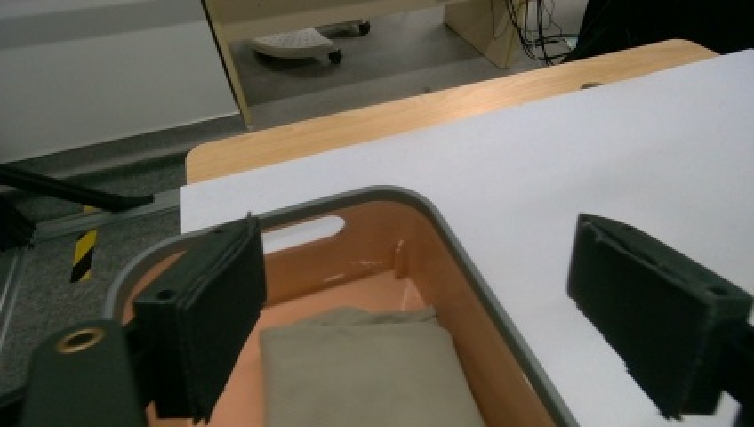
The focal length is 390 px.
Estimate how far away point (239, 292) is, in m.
0.078
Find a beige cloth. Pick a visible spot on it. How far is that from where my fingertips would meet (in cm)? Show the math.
Where the fingertips would meet: pixel (410, 239), depth ~ 11.4 cm
Beige cloth: pixel (361, 369), depth ~ 22.3 cm
Ahead = object depth - fingertip depth = 22.3 - 11.4 = 10.9 cm
Right of the fingertips ~ -1.9 cm
Down from the fingertips ~ 8.3 cm
Distance = sqrt(ahead**2 + right**2 + down**2) = sqrt(10.9**2 + (-1.9)**2 + 8.3**2) = 13.8 cm
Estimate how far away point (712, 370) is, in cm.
6.2
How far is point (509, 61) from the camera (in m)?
1.679
